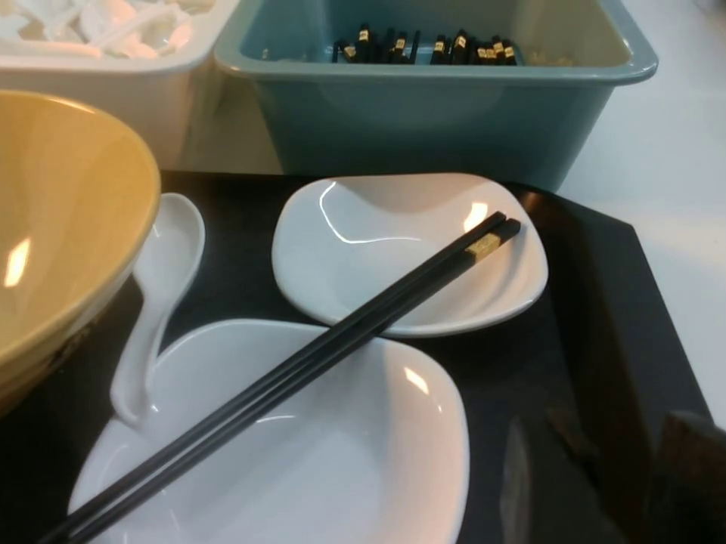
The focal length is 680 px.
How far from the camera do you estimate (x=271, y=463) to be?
262 mm

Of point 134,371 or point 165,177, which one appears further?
point 165,177

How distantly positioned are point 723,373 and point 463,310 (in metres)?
0.115

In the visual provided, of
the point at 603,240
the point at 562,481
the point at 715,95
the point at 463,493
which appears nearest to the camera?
the point at 562,481

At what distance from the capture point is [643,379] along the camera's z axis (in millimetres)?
259

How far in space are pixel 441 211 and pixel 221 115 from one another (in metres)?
0.191

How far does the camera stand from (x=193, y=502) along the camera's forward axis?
24.8 cm

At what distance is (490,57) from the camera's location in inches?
21.34

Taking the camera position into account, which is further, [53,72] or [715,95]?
[715,95]

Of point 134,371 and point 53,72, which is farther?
point 53,72

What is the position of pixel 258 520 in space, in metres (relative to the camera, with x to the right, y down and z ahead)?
(-0.037, 0.089, 0.243)

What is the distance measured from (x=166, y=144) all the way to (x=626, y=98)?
33.7 cm

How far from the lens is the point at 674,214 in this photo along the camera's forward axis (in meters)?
0.400

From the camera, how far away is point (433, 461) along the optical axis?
9.91 inches

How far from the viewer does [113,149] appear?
0.989 feet

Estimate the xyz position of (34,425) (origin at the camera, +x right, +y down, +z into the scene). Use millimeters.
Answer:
(-133, 62, 277)

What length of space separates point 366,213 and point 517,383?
13.7cm

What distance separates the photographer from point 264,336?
0.284 m

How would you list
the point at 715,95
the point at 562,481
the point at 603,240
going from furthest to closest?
the point at 715,95 → the point at 603,240 → the point at 562,481

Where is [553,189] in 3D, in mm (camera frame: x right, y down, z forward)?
(116, -50, 422)

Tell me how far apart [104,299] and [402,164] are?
0.220 metres

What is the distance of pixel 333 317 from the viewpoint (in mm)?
300

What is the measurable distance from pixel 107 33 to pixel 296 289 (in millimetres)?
226
